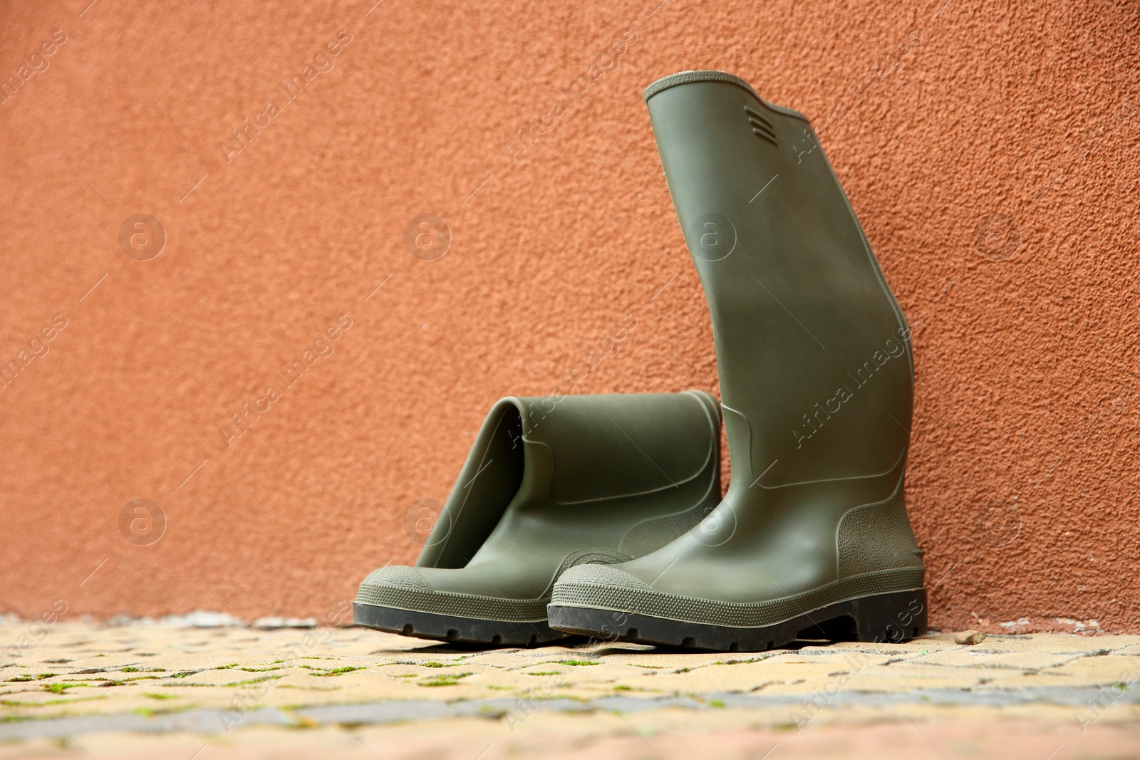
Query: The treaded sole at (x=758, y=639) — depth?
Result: roughly 95.9 cm
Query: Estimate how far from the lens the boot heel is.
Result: roughly 102.0 cm
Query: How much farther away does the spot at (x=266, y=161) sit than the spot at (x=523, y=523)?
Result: roughly 40.8 cm
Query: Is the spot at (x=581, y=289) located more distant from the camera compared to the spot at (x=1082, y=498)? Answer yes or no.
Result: yes
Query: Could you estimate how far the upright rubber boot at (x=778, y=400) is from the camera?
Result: roughly 101.6 cm
